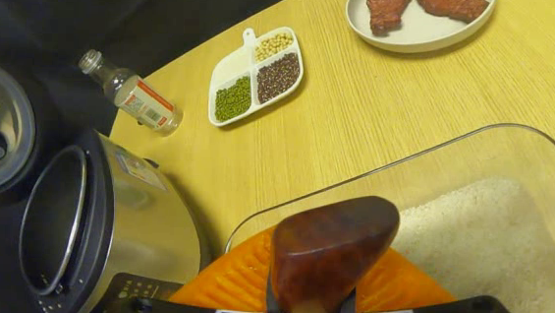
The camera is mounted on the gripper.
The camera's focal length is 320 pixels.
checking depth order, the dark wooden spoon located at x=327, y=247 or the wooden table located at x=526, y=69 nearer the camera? The dark wooden spoon is closer.
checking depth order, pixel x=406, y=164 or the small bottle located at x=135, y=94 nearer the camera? Pixel x=406, y=164 is closer.
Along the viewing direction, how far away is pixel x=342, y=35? Pixel x=342, y=35 sits about 41.0 centimeters away.
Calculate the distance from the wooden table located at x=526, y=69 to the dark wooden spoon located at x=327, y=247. Just about 30.5 centimeters.
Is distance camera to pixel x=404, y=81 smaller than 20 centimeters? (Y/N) N
